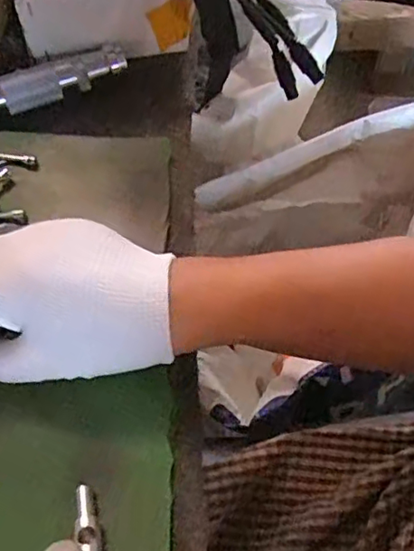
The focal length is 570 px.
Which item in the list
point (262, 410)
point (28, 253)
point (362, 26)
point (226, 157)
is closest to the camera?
point (28, 253)

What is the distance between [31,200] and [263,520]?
262 millimetres

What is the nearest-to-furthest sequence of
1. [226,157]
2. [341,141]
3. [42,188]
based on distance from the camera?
[42,188]
[341,141]
[226,157]

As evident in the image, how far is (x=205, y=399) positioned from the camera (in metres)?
0.469

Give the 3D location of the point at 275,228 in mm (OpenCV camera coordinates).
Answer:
(69, -48, 590)

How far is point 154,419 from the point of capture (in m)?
0.293

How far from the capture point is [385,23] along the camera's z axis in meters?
1.065

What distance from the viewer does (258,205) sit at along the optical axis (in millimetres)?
567

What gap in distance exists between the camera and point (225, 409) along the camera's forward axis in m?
0.460

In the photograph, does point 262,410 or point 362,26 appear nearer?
point 262,410

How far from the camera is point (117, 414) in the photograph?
0.296 meters

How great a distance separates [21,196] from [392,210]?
0.438 meters

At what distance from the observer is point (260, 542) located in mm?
384

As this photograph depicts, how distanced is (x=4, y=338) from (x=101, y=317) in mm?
55

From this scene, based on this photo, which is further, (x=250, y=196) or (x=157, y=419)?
(x=250, y=196)

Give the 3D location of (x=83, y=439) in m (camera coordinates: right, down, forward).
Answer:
(-0.063, 0.084, 0.294)

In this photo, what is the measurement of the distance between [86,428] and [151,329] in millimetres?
69

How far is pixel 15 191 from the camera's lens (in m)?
0.370

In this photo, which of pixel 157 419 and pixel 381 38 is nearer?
pixel 157 419

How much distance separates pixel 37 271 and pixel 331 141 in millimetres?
395

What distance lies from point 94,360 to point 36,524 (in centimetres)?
8.5

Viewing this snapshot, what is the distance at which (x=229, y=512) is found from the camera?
0.384 m

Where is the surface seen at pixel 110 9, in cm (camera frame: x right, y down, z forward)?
(-6.7, -18.6, 39.5)
